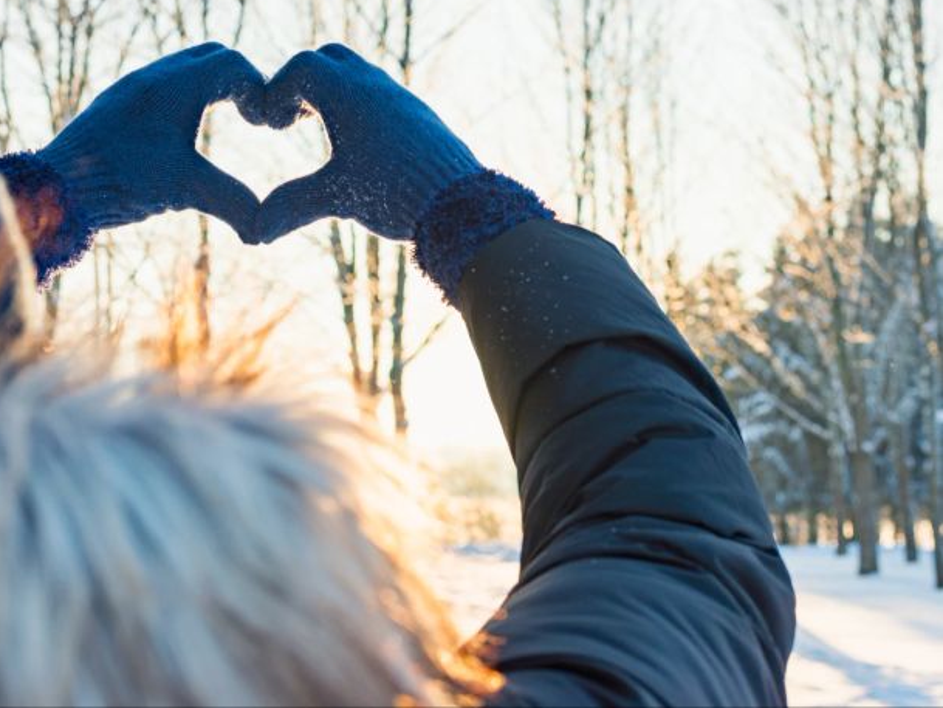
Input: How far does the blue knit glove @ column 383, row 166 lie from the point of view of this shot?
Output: About 1116 mm
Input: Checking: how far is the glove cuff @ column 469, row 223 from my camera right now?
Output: About 997 mm
